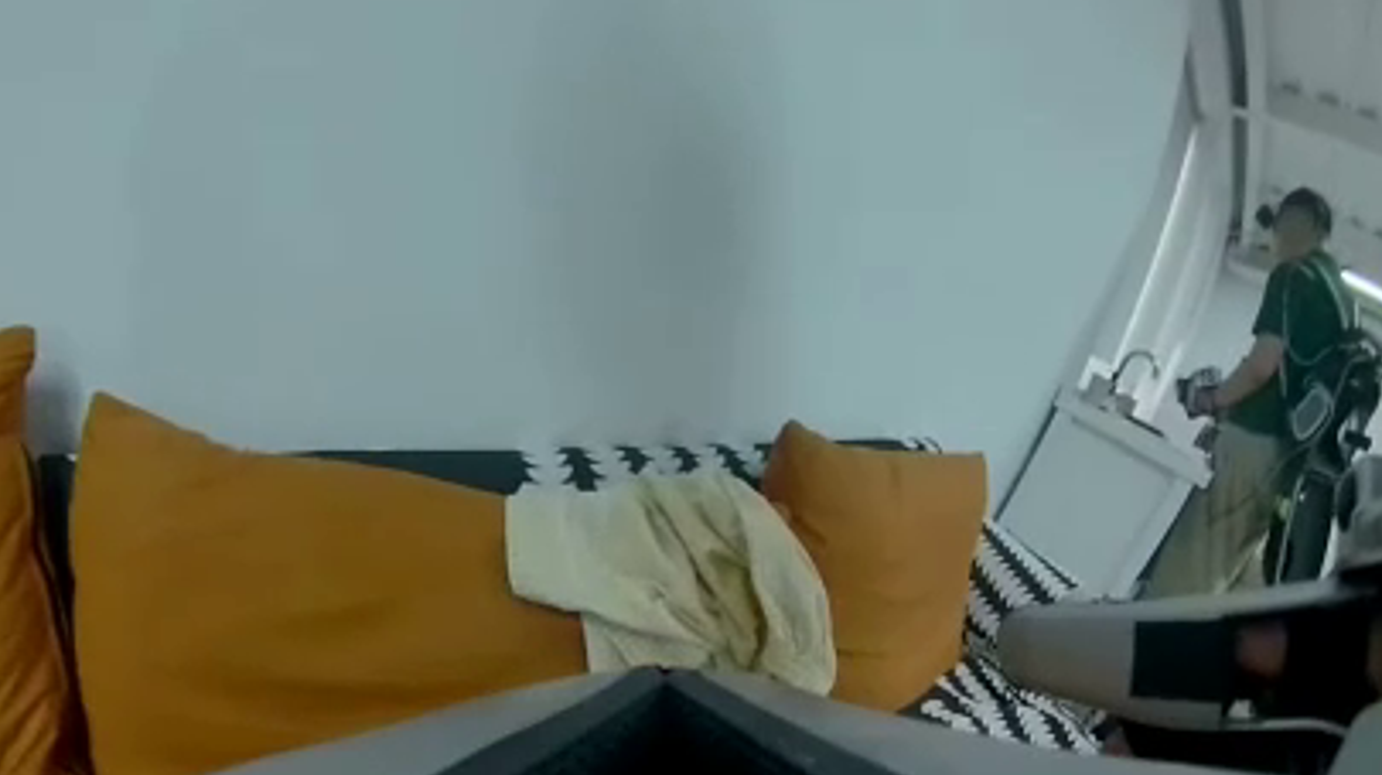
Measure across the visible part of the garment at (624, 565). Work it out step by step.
Real size ~ 19.7 cm
Edges: (508, 554), (823, 586)
Size in pixels = sqrt((823 - 508)**2 + (586 - 554)**2) = 317 px
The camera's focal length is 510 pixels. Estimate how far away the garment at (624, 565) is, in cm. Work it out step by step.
Depth = focal length * real size / size in pixels = 510 * 19.7 / 317 = 31.7 cm
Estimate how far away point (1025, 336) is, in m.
0.992
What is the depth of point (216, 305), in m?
0.297
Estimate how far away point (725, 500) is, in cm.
33.2
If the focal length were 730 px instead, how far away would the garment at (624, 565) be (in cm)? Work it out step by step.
Depth = focal length * real size / size in pixels = 730 * 19.7 / 317 = 45.4 cm
